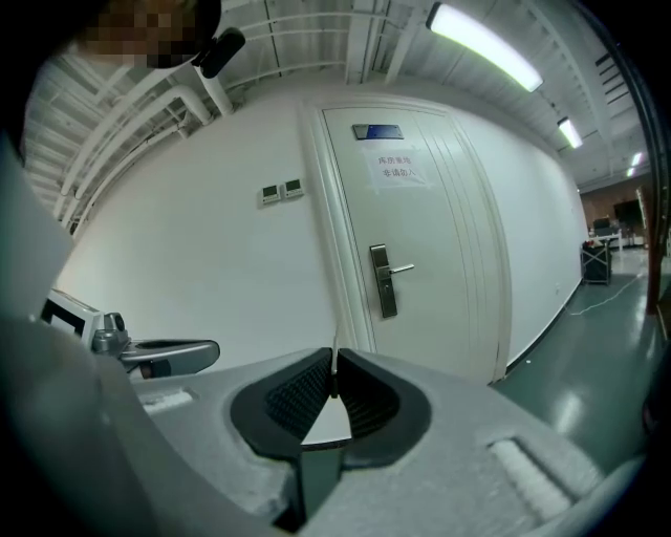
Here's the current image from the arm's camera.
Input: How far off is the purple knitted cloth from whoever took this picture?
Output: not in this picture
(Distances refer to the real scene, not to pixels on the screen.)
Input: how far apart the spot at (288, 158) and the spot at (368, 133)
Output: around 440 mm
Input: How far does the lock plate lie from the point of view of this shot?
Output: around 673 mm
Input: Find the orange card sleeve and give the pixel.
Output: can't see any orange card sleeve
